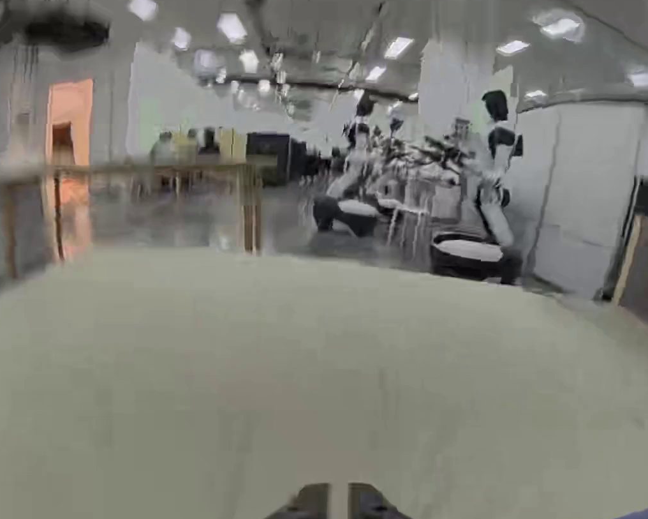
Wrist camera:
1. Tell me: the point at (245, 293) or the point at (440, 15), which is nearer the camera?
the point at (245, 293)
2. How far back from the lens is the point at (122, 489), in inches? A rough figure will do. Spell it out.
ten inches
3. Which object, the point at (518, 385) or the point at (76, 495), has more distance to the camera?
the point at (518, 385)
4. How far apart are the point at (76, 495) and the point at (82, 438) in real space, point to point, in inches? A rough figure will do. Spell it out.
three inches
5. Estimate the distance between the camera and the point at (82, 438). (in inches) A rough figure will do. Spell it out.
twelve inches
6. Distance from camera to the point at (213, 462): does it exceed 7 inches? Answer yes or no.
yes
